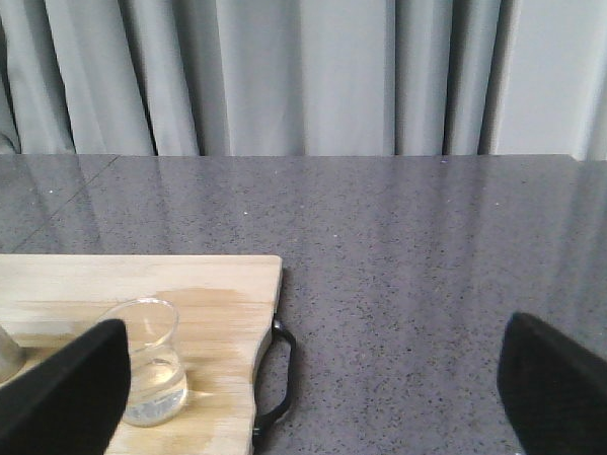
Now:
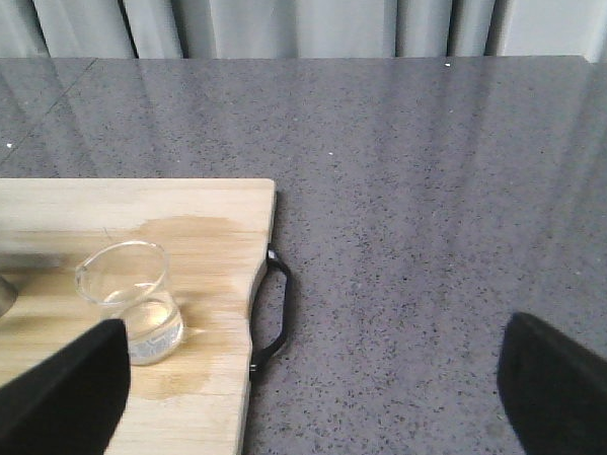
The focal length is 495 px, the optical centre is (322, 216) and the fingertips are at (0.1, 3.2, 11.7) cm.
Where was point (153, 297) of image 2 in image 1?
[160, 358]
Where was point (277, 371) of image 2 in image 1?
[280, 438]
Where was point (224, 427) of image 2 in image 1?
out of view
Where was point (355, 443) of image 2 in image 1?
out of view
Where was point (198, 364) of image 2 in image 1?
[200, 426]
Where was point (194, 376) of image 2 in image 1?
[196, 437]
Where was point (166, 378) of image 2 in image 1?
[168, 439]
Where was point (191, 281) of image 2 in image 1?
[197, 347]
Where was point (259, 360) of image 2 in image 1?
[262, 424]
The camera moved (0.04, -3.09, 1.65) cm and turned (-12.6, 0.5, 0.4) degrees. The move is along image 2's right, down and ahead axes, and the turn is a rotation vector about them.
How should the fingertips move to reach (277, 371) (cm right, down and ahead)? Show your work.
Match in image 1: (280, 438)
Lens distortion: small
Corrected for the turn = (280, 438) rotated by (12.6, -0.5, -0.4) degrees = (280, 318)
Disparity in y = 318 - 371 = -53 px
Pixels from centre = 318 - 216 = 102 px
Depth = (focal length * move down - pixels from centre * move ahead) / disparity = (495 * (-3.09) - 102 * 1.65) / (-53) = (-1529.55 - 168.3) / (-53) = -1697.85 / (-53) = 32.0 cm
Right of the camera = (x - centre x) * depth / focal length = (277 - 322) * 32.0 / 495 = -2.9 cm
Down from the camera = (y - centre y) * depth / focal length = (371 - 216) * 32.0 / 495 = 10.0 cm
From the fingertips = (right, down, depth) - fingertips = (-2.9, 10.0, 32.0) - (0.1, 3.2, 11.7) = (-3.0, 6.8, 20.3) cm
Between the fingers? no
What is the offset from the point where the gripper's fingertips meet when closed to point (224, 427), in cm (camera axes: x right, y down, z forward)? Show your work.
Match in image 1: out of view, so can't triangulate
Depth ~ 26.7 cm
Right of the camera = (x - centre x) * depth / focal length = (224 - 322) * 26.7 / 495 = -5.3 cm
Down from the camera = (y - centre y) * depth / focal length = (427 - 216) * 26.7 / 495 = 11.4 cm
From the fingertips = (right, down, depth) - fingertips = (-5.3, 11.4, 26.7) - (0.1, 3.2, 11.7) = (-5.4, 8.2, 15.0) cm
Between the fingers? no
